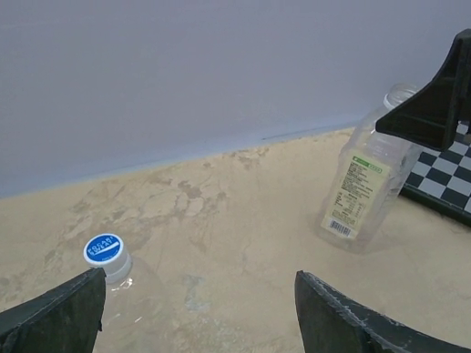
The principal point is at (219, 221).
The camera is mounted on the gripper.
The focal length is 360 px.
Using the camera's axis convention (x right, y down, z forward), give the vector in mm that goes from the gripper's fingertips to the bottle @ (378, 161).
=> (189, -92, 251)
